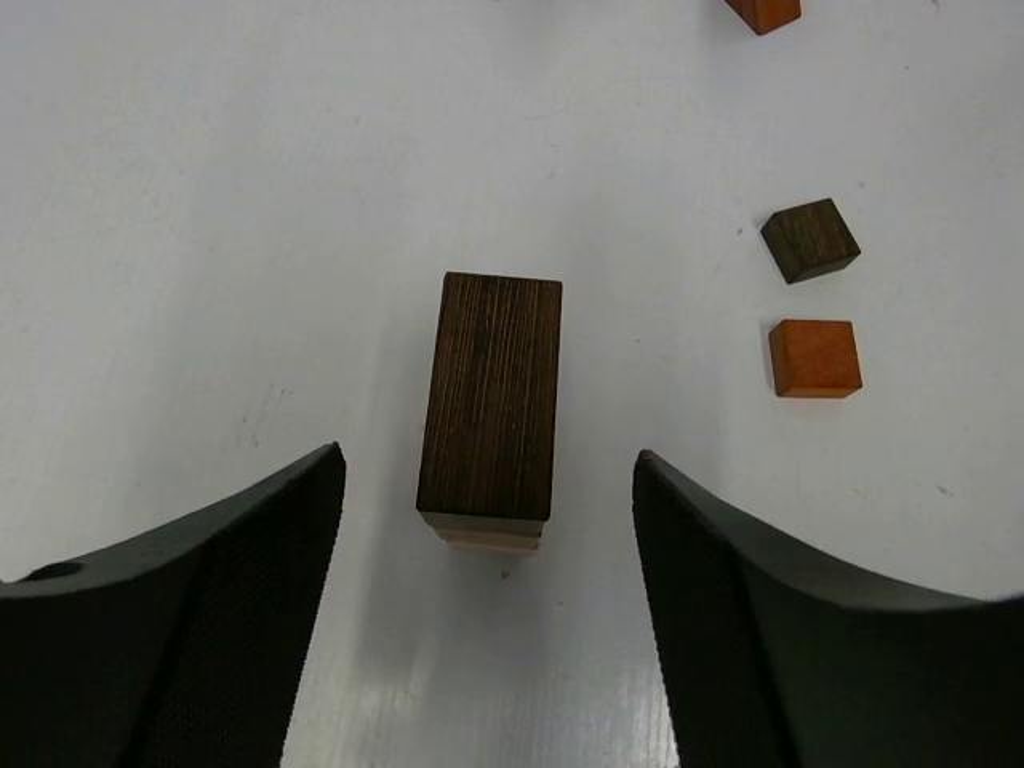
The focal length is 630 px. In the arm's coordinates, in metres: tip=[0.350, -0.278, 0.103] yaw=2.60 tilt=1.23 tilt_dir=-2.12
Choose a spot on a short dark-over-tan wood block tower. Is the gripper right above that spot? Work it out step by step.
Short dark-over-tan wood block tower: pixel (493, 392)
Going straight down, the gripper lands at: (484, 462)
Offset right in the picture: about 0.003 m
Offset up in the picture: about 0.015 m
Picture right, in the arm's axes = (cos(yaw), sin(yaw)) = (cos(2.60), sin(2.60)) = (-0.857, 0.516)
Picture up, in the arm's axes = (-sin(yaw), cos(yaw)) = (-0.516, -0.857)
Move = offset right * picture right + offset up * picture up = 0.003 * (-0.857, 0.516) + 0.015 * (-0.516, -0.857) = (-0.010, -0.011) m
Target = tip + move = (0.350, -0.278) + (-0.010, -0.011) = (0.340, -0.289) m
Distance to move = sqrt((-0.010)^2 + (-0.011)^2) = 0.015 m
Lined up (within 0.02 m)? 0.015 < 0.02, so yes
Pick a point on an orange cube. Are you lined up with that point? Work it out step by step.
Orange cube: pixel (816, 357)
Going straight down, the gripper lands at: (484, 462)
Offset right in the picture: about 0.129 m
Offset up in the picture: about 0.065 m
Picture right, in the arm's axes = (cos(yaw), sin(yaw)) = (cos(2.60), sin(2.60)) = (-0.857, 0.516)
Picture up, in the arm's axes = (-sin(yaw), cos(yaw)) = (-0.516, -0.857)
Move = offset right * picture right + offset up * picture up = 0.129 * (-0.857, 0.516) + 0.065 * (-0.516, -0.857) = (-0.144, 0.011) m
Target = tip + move = (0.350, -0.278) + (-0.144, 0.011) = (0.206, -0.267) m
Distance to move = sqrt((-0.144)^2 + 0.011^2) = 0.144 m
Lined up (within 0.02 m)? 0.144 >= 0.02, so no
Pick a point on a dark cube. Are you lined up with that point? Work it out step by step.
Dark cube: pixel (810, 240)
Going straight down, the gripper lands at: (484, 462)
Offset right in the picture: about 0.135 m
Offset up in the picture: about 0.119 m
Picture right, in the arm's axes = (cos(yaw), sin(yaw)) = (cos(2.60), sin(2.60)) = (-0.857, 0.516)
Picture up, in the arm's axes = (-sin(yaw), cos(yaw)) = (-0.516, -0.857)
Move = offset right * picture right + offset up * picture up = 0.135 * (-0.857, 0.516) + 0.119 * (-0.516, -0.857) = (-0.177, -0.032) m
Target = tip + move = (0.350, -0.278) + (-0.177, -0.032) = (0.173, -0.310) m
Distance to move = sqrt((-0.177)^2 + (-0.032)^2) = 0.180 m
Lined up (within 0.02 m)? 0.180 >= 0.02, so no
